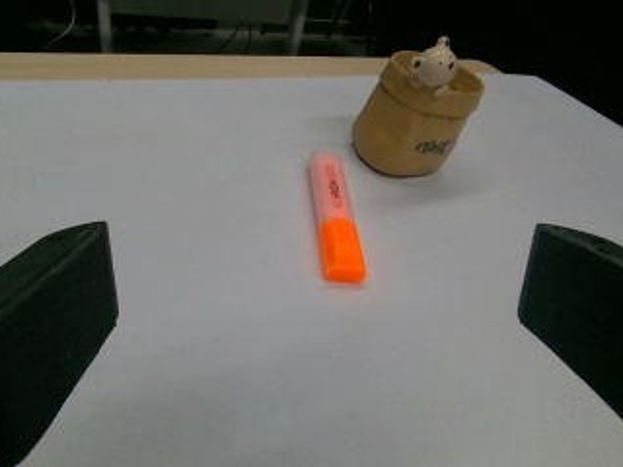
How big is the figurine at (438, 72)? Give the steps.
True size ≈ 2.9 cm
Edge pixels: (424, 52), (449, 86)
Size in the image = √((449 - 424)² + (86 - 52)²) = 42 px
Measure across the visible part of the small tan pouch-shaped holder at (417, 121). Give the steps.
True size ≈ 7.5 cm
Edge pixels: (373, 92), (456, 138)
Size in the image = √((456 - 373)² + (138 - 92)²) = 95 px
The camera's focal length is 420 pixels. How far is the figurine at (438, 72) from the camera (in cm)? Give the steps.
Depth = focal length · true size / size in the image = 420 · 2.9 / 42 = 29.0 cm
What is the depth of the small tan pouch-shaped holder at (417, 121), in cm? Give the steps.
Depth = focal length · true size / size in the image = 420 · 7.5 / 95 = 33.2 cm
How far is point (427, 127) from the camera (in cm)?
31.3
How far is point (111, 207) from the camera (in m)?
0.26
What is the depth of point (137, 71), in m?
0.42
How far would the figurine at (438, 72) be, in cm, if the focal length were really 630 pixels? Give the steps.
Depth = focal length · true size / size in the image = 630 · 2.9 / 42 = 43.5 cm
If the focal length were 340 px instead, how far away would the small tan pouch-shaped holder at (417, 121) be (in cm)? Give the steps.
Depth = focal length · true size / size in the image = 340 · 7.5 / 95 = 26.8 cm
